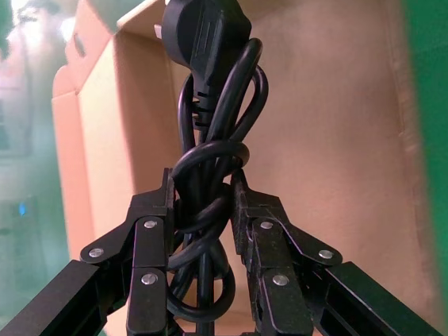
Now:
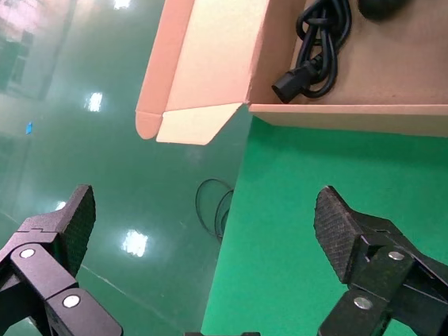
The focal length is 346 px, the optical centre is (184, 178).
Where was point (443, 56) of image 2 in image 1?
[356, 243]
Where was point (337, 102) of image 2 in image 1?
hidden
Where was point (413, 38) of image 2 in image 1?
[316, 217]
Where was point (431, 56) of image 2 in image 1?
[343, 242]
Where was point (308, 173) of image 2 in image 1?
out of view
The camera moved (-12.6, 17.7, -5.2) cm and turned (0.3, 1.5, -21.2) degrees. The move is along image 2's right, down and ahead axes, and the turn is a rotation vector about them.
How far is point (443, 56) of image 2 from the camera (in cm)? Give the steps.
In image 1: (356, 243)
Lens distortion: small
Corrected for the turn = (356, 243) rotated by (-0.3, -1.5, 21.2) degrees = (310, 300)
Disparity in y = 300 - 56 = 244 px
Pixels from centre = 300 - 178 = 122 px
Depth = (focal length * move down - pixels from centre * move ahead) / disparity = (346 * 17.7 - 122 * (-5.2)) / 244 = (6124.2 - (-634.4)) / 244 = 6758.6 / 244 = 27.7 cm
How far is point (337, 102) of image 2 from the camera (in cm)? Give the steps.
In image 1: hidden, so can't triangulate
Depth by eye: about 32.8 cm
